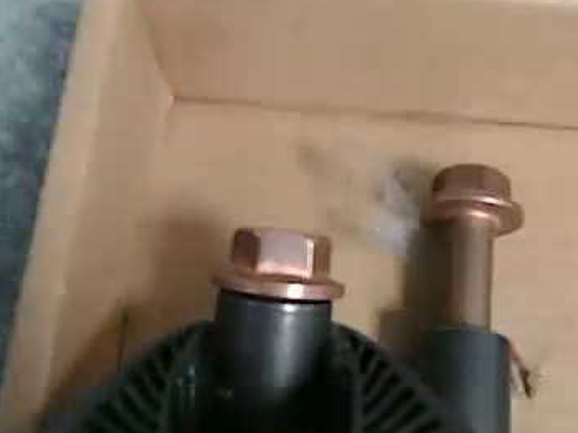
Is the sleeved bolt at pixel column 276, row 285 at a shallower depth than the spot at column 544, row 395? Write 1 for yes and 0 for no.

1

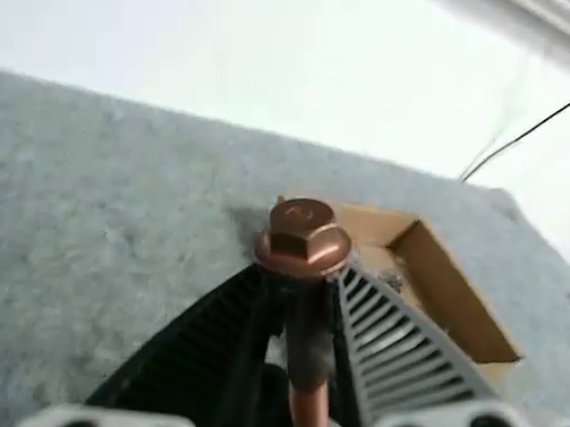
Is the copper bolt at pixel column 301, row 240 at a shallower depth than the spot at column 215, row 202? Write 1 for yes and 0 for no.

1

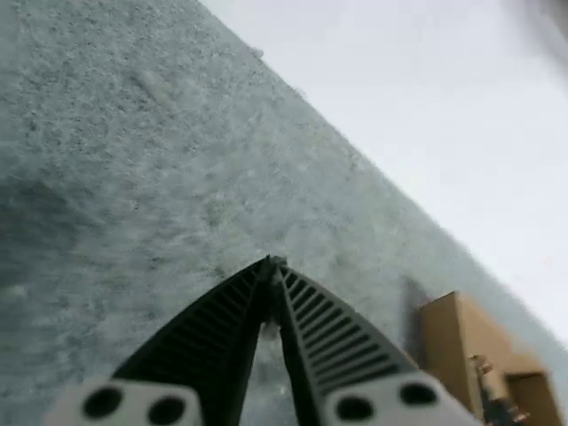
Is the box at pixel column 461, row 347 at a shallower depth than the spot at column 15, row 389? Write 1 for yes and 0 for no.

0

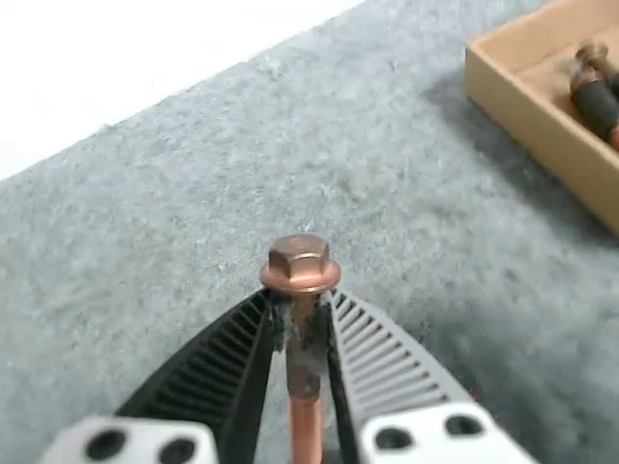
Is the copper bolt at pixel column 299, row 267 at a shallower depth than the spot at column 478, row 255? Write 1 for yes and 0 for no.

1

